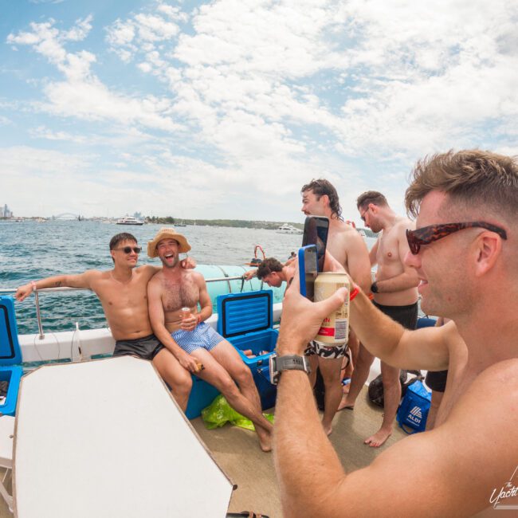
Operator: From end to end, how long is the sunglasses on face at pixel column 444, row 232? Give it in inches. Round it. Answer in a sentence.
Robot: Physically, the sunglasses on face at pixel column 444, row 232 is about 6 inches in length.
Operator: From end to end, how long is the beer can at pixel column 337, row 317? Give it in inches. Round it. Answer in a sentence.
Robot: Physically, the beer can at pixel column 337, row 317 is about 5 inches in length.
Operator: How far apart, point to point, are the beer can at pixel column 337, row 317 and the sunglasses on face at pixel column 444, row 232? Give it in inches. Round it. Answer in a sentence.
Robot: The 3D distance between the beer can at pixel column 337, row 317 and the sunglasses on face at pixel column 444, row 232 comes to 9 inches.
